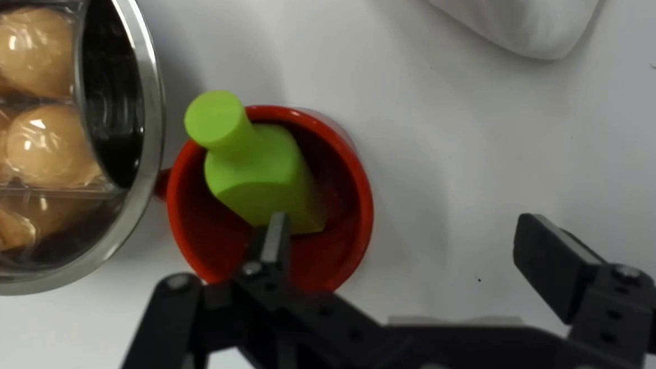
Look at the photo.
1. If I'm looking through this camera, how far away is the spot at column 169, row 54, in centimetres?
Around 24.6 centimetres
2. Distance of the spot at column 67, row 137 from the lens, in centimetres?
Around 20.1 centimetres
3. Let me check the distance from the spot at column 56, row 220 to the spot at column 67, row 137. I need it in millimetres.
Around 49 millimetres
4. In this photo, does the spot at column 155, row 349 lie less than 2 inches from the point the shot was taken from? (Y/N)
N
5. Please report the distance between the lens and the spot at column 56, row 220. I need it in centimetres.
Around 21.9 centimetres
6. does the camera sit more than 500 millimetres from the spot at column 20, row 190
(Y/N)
N
